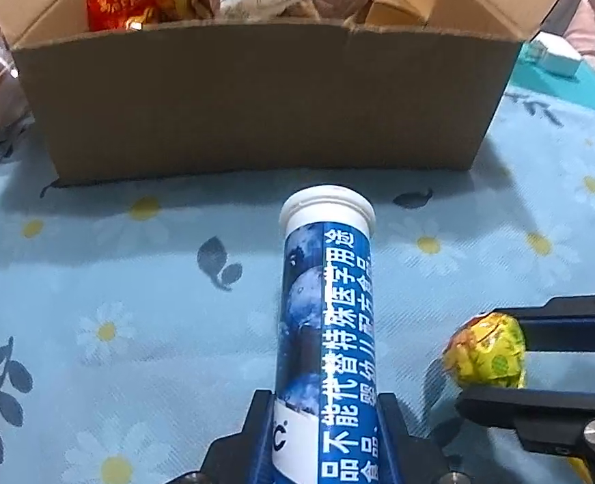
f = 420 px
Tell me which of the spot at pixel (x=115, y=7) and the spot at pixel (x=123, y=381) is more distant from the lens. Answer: spot at pixel (x=115, y=7)
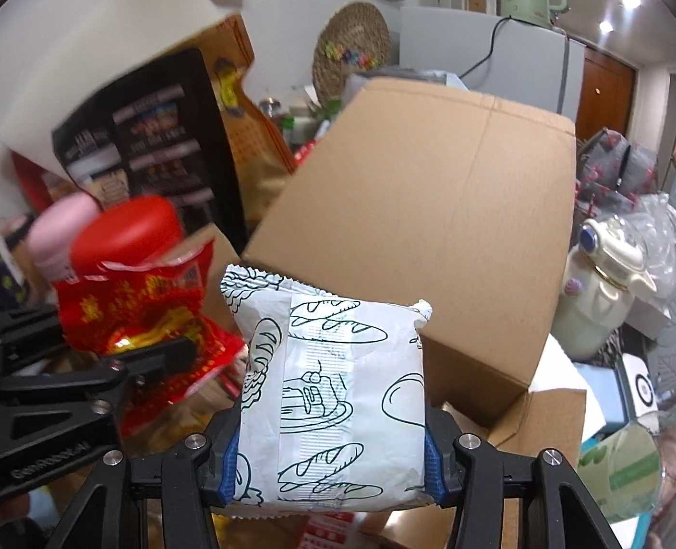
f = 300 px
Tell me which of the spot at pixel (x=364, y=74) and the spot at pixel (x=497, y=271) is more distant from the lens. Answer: spot at pixel (x=364, y=74)
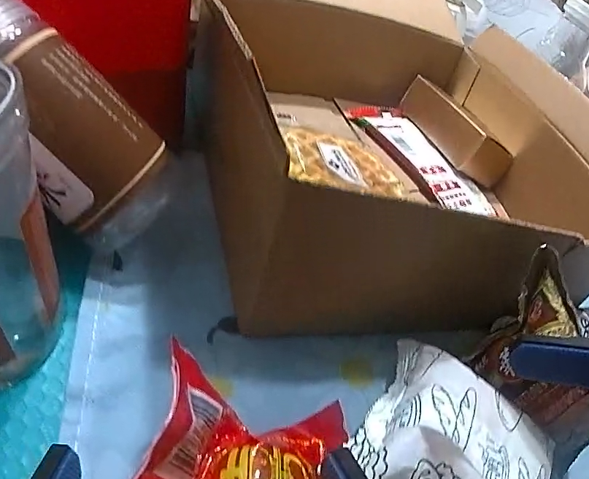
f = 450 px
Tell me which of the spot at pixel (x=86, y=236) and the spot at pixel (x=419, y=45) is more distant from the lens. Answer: spot at pixel (x=419, y=45)
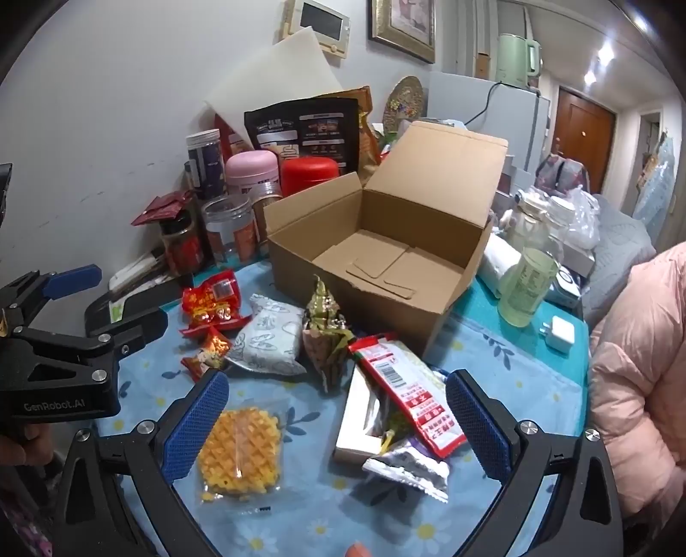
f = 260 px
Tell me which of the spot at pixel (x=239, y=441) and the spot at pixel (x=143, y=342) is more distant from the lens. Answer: spot at pixel (x=239, y=441)
